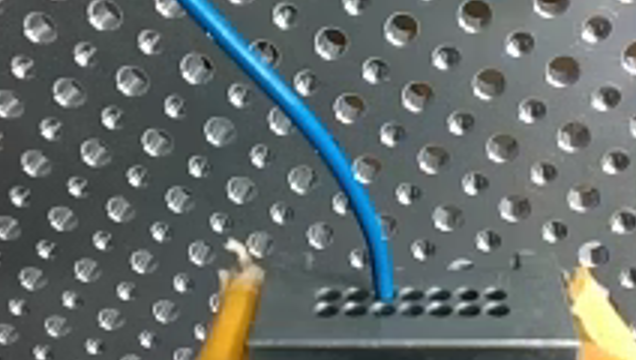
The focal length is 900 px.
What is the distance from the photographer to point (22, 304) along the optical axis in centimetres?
31.9

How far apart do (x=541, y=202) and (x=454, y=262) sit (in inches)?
1.34

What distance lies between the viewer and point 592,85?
23.9cm

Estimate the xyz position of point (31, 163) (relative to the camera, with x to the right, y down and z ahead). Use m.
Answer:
(-0.088, -0.005, 0.288)

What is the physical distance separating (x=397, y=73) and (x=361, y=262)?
65 millimetres

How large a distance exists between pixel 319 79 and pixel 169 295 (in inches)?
3.76

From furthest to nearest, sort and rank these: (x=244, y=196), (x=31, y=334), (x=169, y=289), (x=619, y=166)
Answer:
(x=31, y=334) → (x=169, y=289) → (x=244, y=196) → (x=619, y=166)

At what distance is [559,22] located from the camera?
0.763 feet

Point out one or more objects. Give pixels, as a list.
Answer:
- blue cable (253, 70)
- connector (415, 319)

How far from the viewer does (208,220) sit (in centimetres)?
28.5

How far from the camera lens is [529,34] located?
0.774ft

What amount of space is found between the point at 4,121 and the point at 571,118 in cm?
16.7

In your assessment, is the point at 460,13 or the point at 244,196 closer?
the point at 460,13

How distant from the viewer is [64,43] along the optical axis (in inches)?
10.36

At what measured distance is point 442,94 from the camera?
0.249m

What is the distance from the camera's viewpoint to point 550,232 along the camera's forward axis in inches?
10.52

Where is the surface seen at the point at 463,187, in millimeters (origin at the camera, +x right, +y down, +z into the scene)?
(43, 2, 262)
